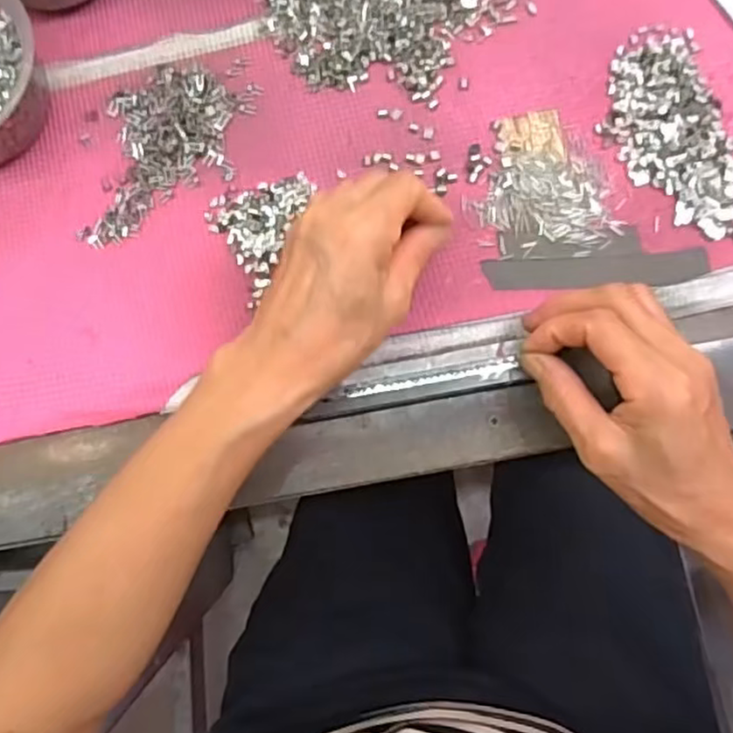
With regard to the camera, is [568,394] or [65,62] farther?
[65,62]

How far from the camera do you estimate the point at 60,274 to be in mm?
395

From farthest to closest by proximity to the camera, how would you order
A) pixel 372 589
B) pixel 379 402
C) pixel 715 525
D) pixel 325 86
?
pixel 372 589
pixel 325 86
pixel 379 402
pixel 715 525

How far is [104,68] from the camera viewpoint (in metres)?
0.415

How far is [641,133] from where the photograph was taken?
0.391 meters

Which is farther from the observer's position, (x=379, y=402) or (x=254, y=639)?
(x=254, y=639)

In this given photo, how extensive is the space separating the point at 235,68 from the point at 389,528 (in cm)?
39.0

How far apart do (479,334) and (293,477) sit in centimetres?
13.3

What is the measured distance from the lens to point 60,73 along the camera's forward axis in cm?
41.2

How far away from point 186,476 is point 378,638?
0.304 m

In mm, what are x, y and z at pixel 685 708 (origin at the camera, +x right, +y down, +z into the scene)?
(215, 231, 484)

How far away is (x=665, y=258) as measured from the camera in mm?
386

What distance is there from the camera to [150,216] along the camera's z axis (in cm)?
39.7

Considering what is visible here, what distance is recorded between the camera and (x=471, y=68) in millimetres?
405

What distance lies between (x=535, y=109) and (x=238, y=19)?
7.82 inches

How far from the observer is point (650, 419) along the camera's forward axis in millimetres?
301

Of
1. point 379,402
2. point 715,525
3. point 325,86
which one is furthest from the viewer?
point 325,86

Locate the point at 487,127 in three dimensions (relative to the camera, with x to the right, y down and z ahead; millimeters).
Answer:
(72, -145, 399)

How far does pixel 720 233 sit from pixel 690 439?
147 millimetres

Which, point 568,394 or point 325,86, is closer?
point 568,394

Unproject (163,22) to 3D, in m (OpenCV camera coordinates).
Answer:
(-0.135, -0.227, 0.419)

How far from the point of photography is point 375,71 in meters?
0.404

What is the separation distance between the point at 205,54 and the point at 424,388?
25.5 cm
